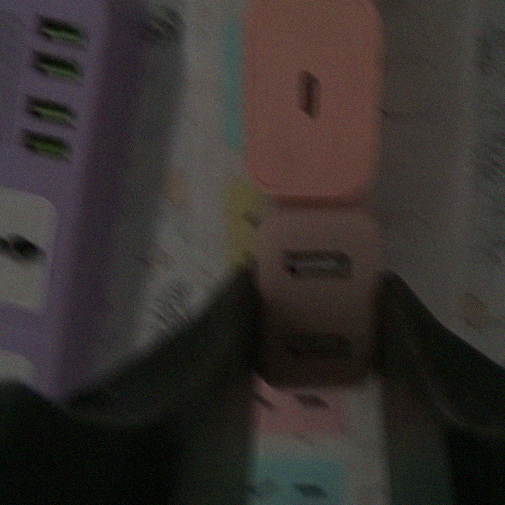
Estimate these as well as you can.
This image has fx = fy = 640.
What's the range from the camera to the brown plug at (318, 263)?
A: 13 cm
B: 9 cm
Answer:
A
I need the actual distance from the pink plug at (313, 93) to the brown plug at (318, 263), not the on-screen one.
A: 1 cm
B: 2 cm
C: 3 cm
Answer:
C
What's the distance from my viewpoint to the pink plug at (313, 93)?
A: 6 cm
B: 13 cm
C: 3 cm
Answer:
B
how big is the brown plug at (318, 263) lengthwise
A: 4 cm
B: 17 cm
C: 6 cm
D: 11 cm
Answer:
A
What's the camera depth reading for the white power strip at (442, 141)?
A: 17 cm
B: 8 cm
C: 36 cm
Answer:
A
